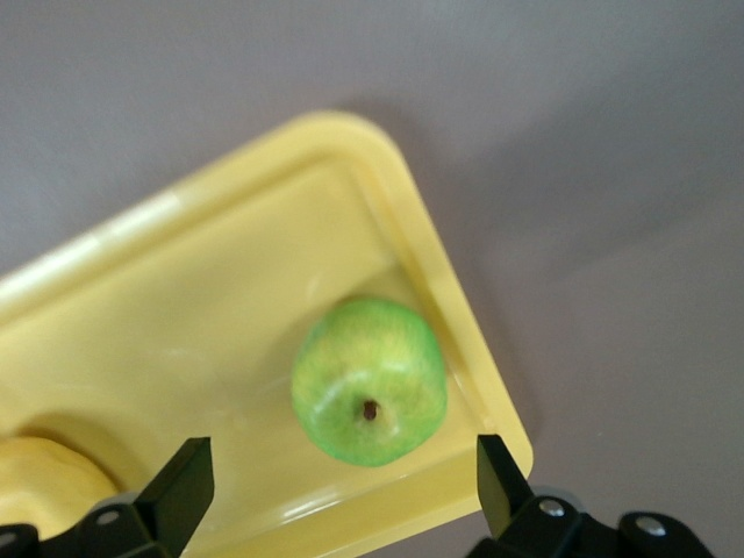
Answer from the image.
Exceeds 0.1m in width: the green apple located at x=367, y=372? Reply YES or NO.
NO
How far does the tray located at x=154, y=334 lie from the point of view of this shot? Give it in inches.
10.4in
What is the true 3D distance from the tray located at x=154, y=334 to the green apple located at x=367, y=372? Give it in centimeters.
13.7cm
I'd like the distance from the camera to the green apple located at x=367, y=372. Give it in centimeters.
21.5cm
